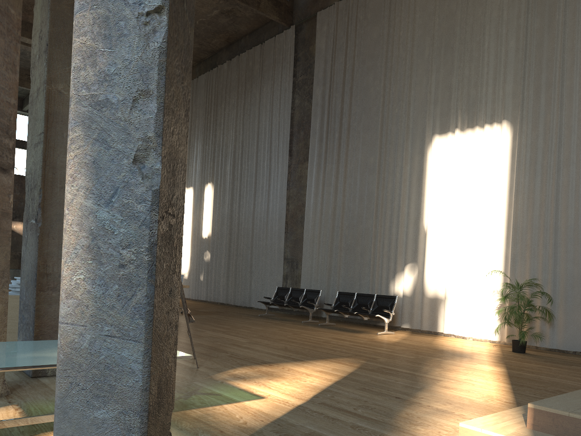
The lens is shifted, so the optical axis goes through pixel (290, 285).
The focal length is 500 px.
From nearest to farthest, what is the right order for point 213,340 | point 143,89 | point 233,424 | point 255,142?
point 143,89
point 233,424
point 213,340
point 255,142

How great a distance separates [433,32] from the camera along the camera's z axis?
11211mm

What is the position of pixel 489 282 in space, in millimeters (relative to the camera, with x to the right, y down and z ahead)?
(4003, -61, 10036)

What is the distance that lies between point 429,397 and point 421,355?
2.93m

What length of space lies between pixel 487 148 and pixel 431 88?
2.13 metres

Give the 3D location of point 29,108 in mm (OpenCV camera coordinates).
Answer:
(-2679, -1821, 5124)

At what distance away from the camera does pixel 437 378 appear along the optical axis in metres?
5.85

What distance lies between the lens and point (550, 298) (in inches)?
359

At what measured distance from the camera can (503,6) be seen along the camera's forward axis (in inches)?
393

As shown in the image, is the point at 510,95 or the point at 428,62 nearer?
the point at 510,95

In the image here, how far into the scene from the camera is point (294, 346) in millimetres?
8019

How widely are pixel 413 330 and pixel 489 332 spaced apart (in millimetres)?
1929

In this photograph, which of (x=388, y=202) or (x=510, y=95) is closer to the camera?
(x=510, y=95)

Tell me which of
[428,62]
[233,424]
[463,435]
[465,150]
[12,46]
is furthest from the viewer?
[428,62]

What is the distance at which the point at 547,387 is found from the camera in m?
5.71

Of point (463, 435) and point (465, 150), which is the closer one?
point (463, 435)

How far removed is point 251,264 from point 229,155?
415 centimetres

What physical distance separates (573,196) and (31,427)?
9.11 m

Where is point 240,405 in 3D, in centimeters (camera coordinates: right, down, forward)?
(-41, 100, 416)

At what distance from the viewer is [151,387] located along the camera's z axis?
1686mm

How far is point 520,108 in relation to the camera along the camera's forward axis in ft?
31.5

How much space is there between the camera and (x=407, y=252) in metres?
11.5

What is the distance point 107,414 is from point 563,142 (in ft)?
32.0
